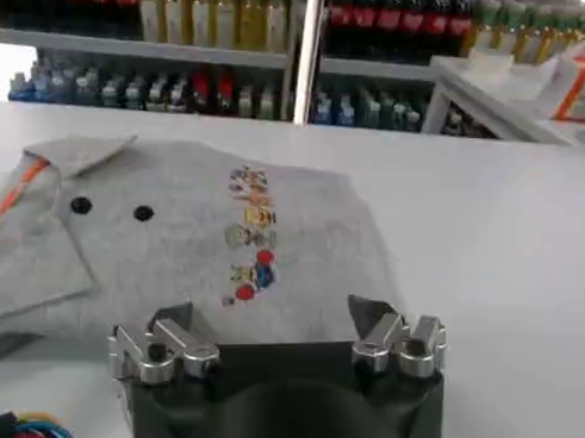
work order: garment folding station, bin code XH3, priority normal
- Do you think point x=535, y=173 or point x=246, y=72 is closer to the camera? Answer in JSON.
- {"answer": "point x=535, y=173"}
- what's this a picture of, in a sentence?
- it shows a robot gripper in front of a small grey shirt laid out on a white table, with shelves of bottles in the background.
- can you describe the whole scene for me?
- a grey shirt with a collar and a strip of colorful cartoon prints is lying on a white table. a black gripper with metal parts reaches in from the bottom, and some colorful cords or bands show in the lower left corner. behind the table there are shelves lined with bottled drinks.
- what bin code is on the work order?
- the bin code is XH3.
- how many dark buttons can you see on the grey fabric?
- two dark buttons
